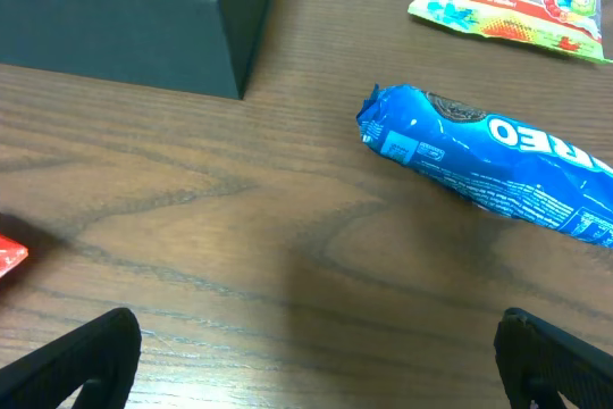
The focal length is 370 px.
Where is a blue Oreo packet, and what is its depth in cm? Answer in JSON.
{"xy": [519, 170], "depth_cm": 19.1}
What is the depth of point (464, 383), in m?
0.187
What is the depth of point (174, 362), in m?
0.184
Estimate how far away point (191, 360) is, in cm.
18.5
